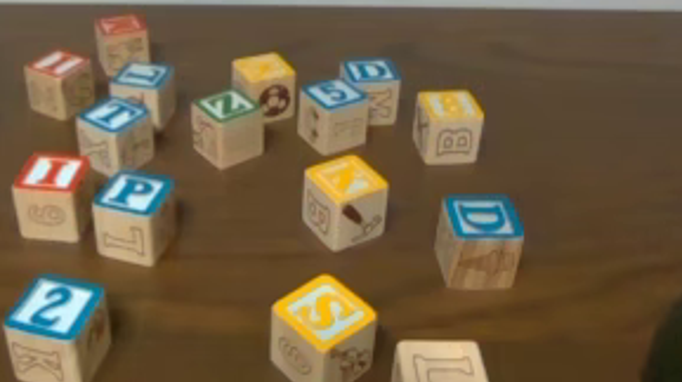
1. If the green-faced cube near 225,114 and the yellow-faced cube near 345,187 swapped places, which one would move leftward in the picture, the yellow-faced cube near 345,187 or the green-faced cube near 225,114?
the yellow-faced cube
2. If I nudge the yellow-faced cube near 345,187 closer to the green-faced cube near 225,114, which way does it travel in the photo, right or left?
left
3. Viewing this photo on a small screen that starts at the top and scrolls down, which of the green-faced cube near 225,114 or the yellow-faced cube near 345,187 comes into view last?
the yellow-faced cube
